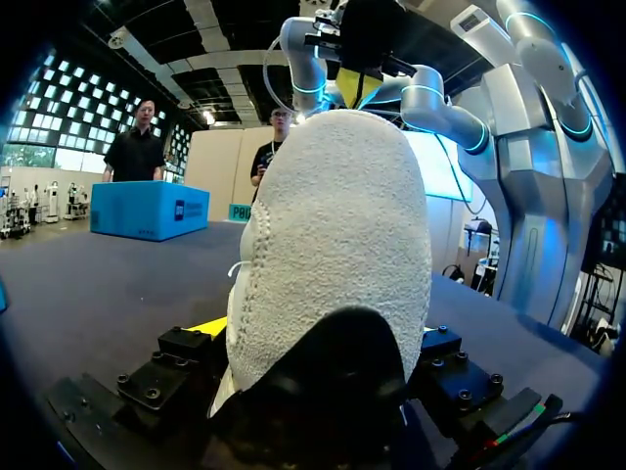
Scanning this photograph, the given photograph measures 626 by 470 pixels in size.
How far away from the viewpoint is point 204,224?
0.705 m

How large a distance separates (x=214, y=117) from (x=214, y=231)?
6241 millimetres

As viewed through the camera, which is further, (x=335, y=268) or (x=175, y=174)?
(x=175, y=174)

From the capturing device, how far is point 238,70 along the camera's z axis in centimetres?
325.1

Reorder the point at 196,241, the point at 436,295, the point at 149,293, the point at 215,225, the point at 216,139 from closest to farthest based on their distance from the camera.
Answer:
the point at 149,293
the point at 436,295
the point at 196,241
the point at 215,225
the point at 216,139

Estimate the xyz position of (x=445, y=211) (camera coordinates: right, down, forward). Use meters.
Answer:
(1.794, -0.384, 2.333)

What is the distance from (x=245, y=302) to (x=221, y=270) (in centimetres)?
25.9

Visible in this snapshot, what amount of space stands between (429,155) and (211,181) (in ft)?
8.413

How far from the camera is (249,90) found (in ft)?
13.607

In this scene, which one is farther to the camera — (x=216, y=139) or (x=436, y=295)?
(x=216, y=139)

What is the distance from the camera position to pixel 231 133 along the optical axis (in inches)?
91.59

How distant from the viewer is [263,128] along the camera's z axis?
7.567 ft

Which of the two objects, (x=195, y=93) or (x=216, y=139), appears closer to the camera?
(x=216, y=139)

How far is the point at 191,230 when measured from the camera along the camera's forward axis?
0.580 m

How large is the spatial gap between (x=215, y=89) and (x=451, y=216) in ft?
20.087

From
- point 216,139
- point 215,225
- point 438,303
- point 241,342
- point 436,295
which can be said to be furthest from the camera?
point 216,139

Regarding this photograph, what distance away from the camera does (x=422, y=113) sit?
38.9 centimetres

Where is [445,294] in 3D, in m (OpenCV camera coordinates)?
(0.215, 0.087, 0.273)

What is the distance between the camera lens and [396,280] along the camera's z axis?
54mm

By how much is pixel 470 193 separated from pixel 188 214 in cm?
230.1

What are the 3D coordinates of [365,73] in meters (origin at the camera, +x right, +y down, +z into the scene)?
(0.052, -0.159, 0.146)

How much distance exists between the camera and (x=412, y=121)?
0.429m

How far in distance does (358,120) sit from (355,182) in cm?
2.4
